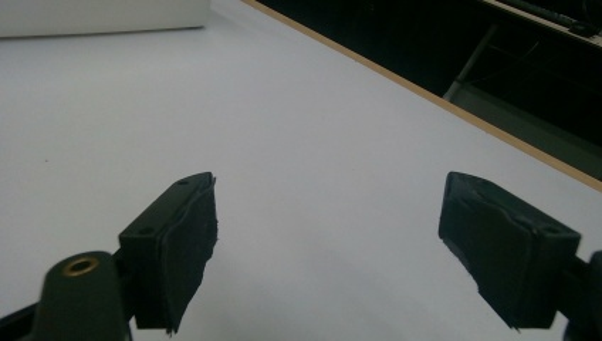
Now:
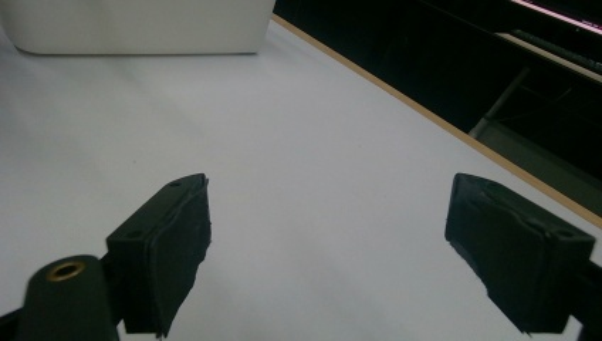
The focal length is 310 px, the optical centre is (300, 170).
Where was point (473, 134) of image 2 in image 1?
[446, 98]
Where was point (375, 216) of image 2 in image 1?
[344, 196]
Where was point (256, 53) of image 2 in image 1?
[204, 26]
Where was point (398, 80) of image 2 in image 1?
[368, 49]
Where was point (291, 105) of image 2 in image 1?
[246, 81]
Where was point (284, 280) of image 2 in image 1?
[239, 285]
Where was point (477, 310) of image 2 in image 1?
[461, 287]
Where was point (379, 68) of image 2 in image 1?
[348, 39]
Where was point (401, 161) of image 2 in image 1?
[371, 131]
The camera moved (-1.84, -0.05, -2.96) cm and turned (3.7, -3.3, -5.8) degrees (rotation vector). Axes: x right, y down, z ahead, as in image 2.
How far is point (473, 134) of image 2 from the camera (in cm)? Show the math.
In image 1: (446, 98)
Lens distortion: small
With the camera's turn undone = (446, 98) rotated by (-3.7, 3.3, 5.8) degrees = (472, 133)
Disparity in x = 472 − 473 = -1 px, too small to triangulate
Depth by eye ≈ 159.6 cm
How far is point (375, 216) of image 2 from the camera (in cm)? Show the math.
In image 1: (344, 196)
Lens distortion: small
With the camera's turn undone = (344, 196) rotated by (-3.7, 3.3, 5.8) degrees = (359, 222)
Disparity in x = 359 − 375 = -16 px
Pixels from centre = 359 − 300 = 59 px
Depth = (focal length × move right − pixels from centre × move ahead) ÷ disparity = (310 × (-1.84) − 59 × (-2.96)) ÷ (-16) = (-570.4 − (-174.64)) ÷ (-16) = -395.76 ÷ (-16) = 24.7 cm
